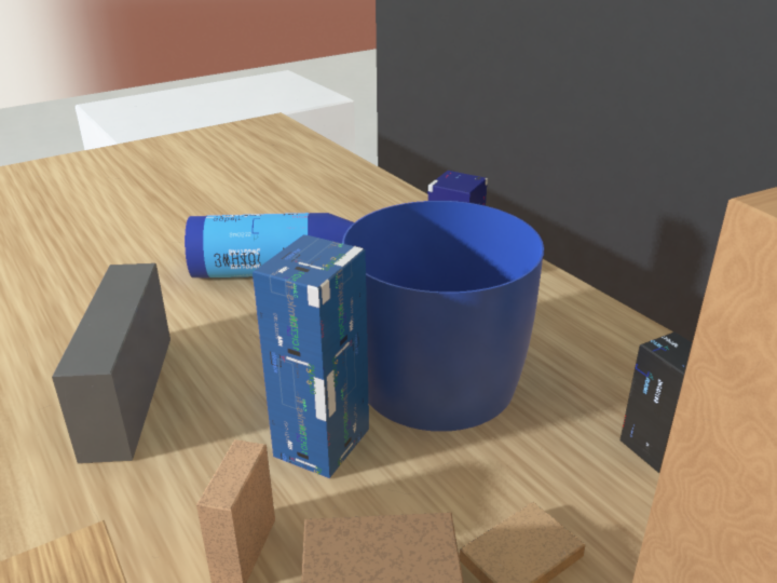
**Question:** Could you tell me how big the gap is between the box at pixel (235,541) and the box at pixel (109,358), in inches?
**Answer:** 3.4 in.

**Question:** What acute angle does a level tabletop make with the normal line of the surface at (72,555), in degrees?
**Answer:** 90°.

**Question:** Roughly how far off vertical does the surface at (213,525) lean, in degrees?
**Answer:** 0°.

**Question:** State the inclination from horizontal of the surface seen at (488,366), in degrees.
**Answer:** 86°.

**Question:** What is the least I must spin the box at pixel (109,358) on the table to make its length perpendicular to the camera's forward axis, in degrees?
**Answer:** 86°.

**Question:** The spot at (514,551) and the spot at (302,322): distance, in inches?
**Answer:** 6.2 in.

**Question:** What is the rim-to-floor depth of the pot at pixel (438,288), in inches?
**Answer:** 4.0 in.

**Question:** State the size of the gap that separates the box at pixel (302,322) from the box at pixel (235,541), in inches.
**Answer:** 1.6 in.

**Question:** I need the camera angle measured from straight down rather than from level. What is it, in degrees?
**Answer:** 59°.

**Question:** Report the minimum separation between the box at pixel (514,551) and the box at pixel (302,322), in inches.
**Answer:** 3.6 in.

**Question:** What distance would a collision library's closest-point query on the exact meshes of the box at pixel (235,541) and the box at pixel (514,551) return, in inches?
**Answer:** 4.0 in.

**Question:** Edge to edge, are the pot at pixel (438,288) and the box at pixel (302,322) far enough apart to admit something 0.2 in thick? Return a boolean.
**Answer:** True

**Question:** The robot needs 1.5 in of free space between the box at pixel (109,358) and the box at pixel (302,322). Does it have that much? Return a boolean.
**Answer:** True

